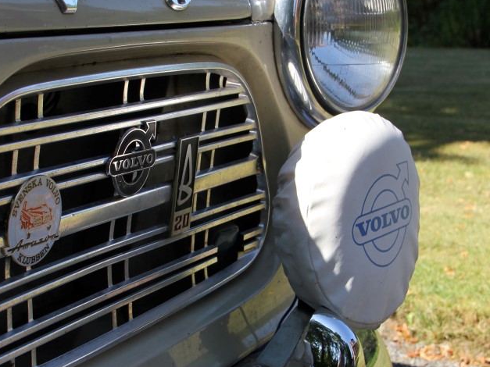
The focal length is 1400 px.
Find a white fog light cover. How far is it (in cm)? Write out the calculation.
Pixel: (349, 217)
Endpoints: (348, 114), (352, 326)
Span in pixels = √((352 - 348)² + (326 - 114)²) = 212 px
Physical span ≈ 19.4 cm
Distance = focal length · physical span / span in pixels = 1400 · 19.4 / 212 = 128.1 cm
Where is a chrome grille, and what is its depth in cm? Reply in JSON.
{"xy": [95, 224], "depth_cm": 118.2}
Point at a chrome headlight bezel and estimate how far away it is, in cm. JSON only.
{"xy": [295, 8], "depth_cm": 137.2}
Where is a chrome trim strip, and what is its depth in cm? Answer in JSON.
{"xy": [98, 216], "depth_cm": 117.7}
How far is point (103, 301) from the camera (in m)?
1.233
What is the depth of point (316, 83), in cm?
141.3
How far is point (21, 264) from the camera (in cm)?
111.8
